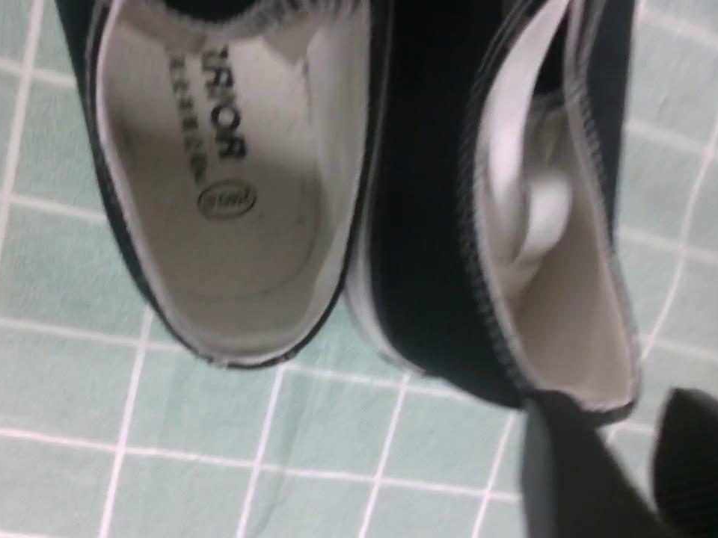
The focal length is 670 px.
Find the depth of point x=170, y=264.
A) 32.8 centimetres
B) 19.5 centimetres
B) 19.5 centimetres
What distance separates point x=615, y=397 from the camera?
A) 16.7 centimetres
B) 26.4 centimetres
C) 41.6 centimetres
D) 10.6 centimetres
A) 16.7 centimetres
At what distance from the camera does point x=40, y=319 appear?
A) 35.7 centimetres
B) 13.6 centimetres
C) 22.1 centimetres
C) 22.1 centimetres
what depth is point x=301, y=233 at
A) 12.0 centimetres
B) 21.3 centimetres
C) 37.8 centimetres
B) 21.3 centimetres
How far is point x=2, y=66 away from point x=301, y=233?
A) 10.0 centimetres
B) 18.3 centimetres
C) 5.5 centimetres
A) 10.0 centimetres
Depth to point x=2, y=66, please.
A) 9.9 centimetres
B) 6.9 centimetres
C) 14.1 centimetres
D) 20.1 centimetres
D) 20.1 centimetres
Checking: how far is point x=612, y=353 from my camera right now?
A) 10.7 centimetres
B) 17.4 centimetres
B) 17.4 centimetres
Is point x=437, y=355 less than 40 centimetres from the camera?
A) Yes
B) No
A) Yes
